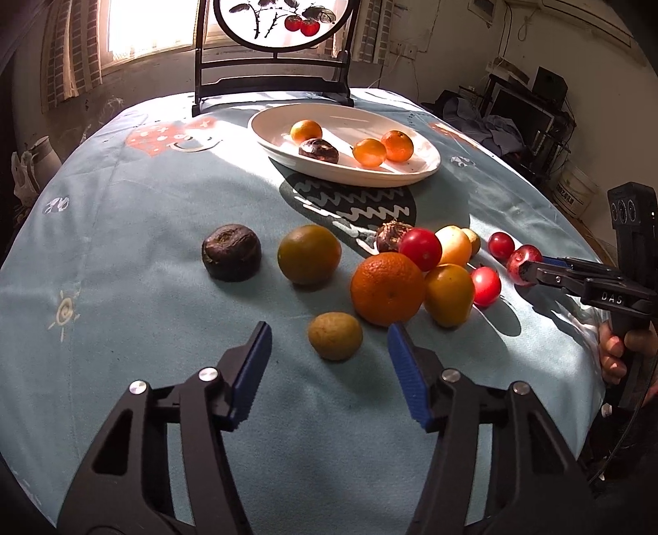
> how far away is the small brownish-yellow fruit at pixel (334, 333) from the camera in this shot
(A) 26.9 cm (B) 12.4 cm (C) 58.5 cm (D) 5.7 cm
(B) 12.4 cm
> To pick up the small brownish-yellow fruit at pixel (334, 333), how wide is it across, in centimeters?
2.9 cm.
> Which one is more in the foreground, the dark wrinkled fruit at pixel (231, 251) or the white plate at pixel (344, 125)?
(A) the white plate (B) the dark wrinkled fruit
(B) the dark wrinkled fruit
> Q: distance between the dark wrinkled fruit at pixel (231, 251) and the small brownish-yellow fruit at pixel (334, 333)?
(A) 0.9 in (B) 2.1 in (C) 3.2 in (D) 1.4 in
(C) 3.2 in
